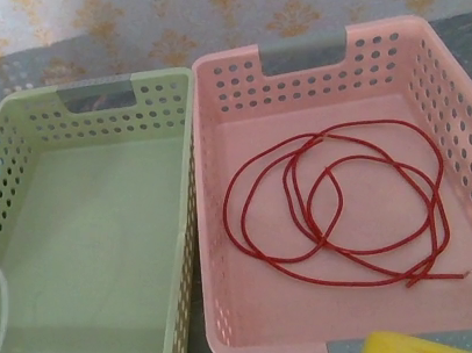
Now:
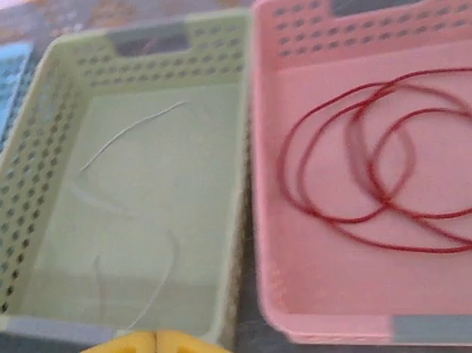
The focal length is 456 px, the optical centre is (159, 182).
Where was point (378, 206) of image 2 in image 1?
[314, 245]
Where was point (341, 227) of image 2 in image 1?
[282, 266]
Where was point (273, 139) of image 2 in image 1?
[217, 187]
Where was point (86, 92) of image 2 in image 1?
[37, 147]
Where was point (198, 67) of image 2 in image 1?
[144, 122]
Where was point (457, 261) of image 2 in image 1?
[387, 293]
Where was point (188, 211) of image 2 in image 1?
[138, 258]
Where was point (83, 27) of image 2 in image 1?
[34, 85]
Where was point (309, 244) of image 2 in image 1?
[253, 284]
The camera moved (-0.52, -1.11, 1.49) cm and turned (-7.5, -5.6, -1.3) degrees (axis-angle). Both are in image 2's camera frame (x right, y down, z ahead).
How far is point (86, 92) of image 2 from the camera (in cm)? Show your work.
Match in image 1: (37, 147)
Lens distortion: small
Without the rotation = (37, 147) rotated by (7.5, 5.6, 1.3) degrees = (83, 85)
Parallax in y = 85 − 92 = -7 px, too small to triangulate
Depth ≈ 51.0 cm
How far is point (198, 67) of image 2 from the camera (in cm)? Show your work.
Match in image 1: (144, 122)
Lens distortion: small
Without the rotation = (144, 122) rotated by (7.5, 5.6, 1.3) degrees = (191, 60)
Parallax in x = 191 − 198 = -7 px, too small to triangulate
Depth ≈ 45.3 cm
